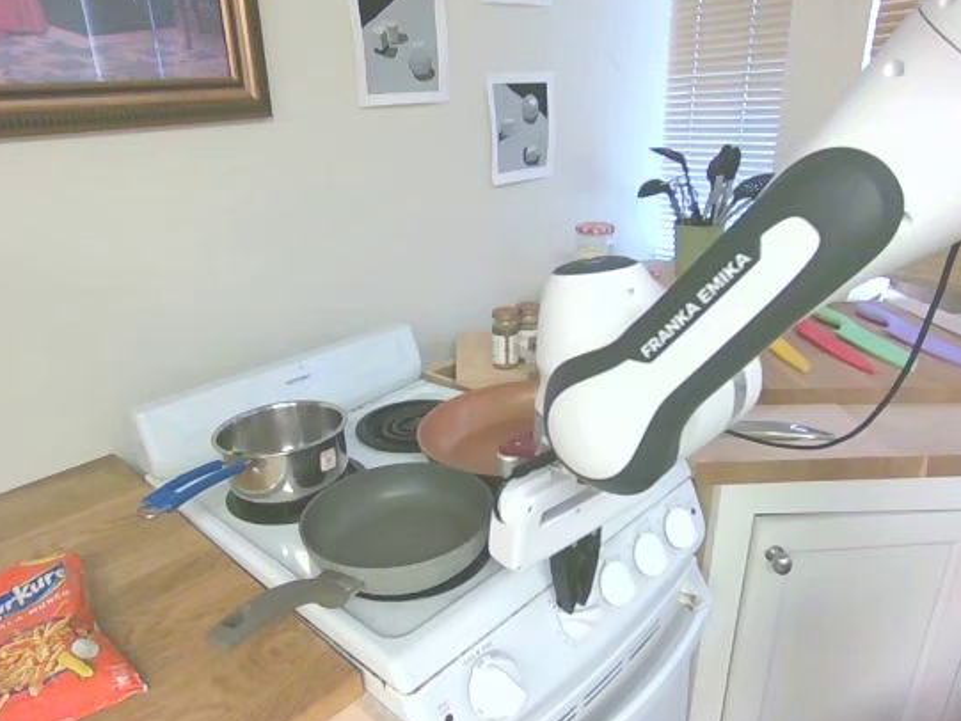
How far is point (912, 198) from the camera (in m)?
0.33
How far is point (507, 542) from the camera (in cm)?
58.7
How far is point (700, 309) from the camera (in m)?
0.39
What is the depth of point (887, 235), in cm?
33.6
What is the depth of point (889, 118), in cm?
33.5
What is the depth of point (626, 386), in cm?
42.8
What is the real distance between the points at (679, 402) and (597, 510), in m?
0.25
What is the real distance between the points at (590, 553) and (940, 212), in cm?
42.3
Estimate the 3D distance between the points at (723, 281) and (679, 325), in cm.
3.5
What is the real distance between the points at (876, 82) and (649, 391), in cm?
19.3
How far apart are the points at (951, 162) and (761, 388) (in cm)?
21.3
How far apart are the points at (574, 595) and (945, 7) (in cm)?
52.6
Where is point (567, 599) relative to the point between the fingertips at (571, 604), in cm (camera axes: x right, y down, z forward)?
-0.7, -1.0, -1.6
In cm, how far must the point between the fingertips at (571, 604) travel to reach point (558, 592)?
2.2
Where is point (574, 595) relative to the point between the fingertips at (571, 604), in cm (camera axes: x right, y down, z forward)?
-0.1, -1.6, -2.3
